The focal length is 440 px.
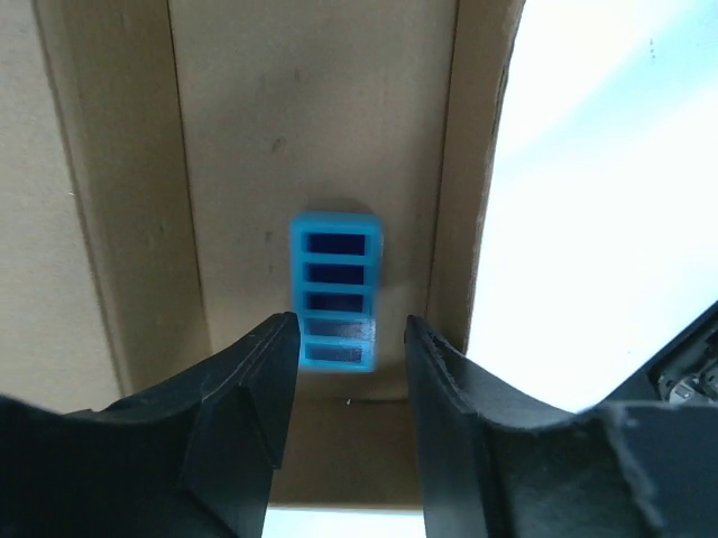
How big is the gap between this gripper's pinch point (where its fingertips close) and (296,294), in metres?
0.033

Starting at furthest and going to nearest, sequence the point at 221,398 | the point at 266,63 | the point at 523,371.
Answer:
1. the point at 523,371
2. the point at 266,63
3. the point at 221,398

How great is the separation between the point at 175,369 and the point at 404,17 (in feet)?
0.500

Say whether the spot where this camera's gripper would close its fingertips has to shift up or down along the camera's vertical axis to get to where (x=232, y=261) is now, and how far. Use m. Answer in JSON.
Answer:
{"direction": "up", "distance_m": 0.021}

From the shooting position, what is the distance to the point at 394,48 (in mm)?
158

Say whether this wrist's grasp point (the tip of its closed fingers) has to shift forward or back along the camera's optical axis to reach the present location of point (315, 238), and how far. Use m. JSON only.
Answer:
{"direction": "forward", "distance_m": 0.023}

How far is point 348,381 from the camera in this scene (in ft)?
0.675

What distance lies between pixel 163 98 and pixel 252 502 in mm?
121

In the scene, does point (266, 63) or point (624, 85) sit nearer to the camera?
point (266, 63)

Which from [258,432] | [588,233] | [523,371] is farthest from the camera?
[523,371]

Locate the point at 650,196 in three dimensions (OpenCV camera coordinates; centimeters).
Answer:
(16.5, -4.4, 25.0)

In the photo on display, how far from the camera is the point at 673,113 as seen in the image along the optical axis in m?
0.231

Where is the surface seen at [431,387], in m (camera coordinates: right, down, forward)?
(0.014, 0.024, 0.093)

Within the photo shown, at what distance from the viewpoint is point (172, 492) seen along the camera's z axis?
61mm

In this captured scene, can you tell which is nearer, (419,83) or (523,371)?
(419,83)

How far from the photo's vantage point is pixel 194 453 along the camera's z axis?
0.064 meters

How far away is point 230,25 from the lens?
141 millimetres

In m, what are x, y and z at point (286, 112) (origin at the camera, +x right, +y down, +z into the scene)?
(-0.028, -0.059, 0.160)

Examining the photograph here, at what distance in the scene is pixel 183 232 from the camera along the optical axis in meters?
0.163

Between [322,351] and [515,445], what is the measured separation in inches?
5.41

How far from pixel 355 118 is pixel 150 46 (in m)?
0.071

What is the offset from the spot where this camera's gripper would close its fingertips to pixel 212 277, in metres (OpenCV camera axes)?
(-0.056, -0.015, 0.027)

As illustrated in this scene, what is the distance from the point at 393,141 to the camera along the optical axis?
173mm

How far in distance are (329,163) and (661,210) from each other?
8.28 inches

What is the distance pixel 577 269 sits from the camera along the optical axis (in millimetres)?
252

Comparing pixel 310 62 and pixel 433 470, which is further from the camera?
pixel 310 62
